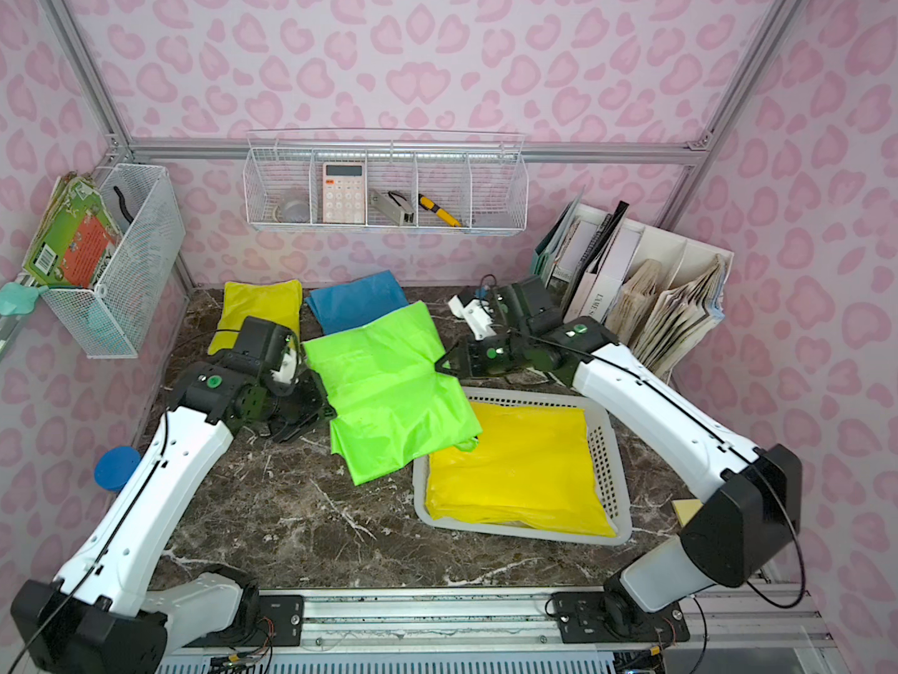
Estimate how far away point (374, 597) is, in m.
0.781
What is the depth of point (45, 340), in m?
0.783
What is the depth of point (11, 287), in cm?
64.6
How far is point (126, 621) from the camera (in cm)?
39.8
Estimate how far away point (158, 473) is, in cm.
44.4
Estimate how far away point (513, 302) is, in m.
0.637
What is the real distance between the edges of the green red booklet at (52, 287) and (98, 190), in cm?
17.6
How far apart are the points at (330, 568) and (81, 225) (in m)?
0.701
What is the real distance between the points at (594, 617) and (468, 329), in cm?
50.1
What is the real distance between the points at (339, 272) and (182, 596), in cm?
84.5
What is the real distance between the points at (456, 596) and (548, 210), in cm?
83.6
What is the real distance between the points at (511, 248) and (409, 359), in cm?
54.8
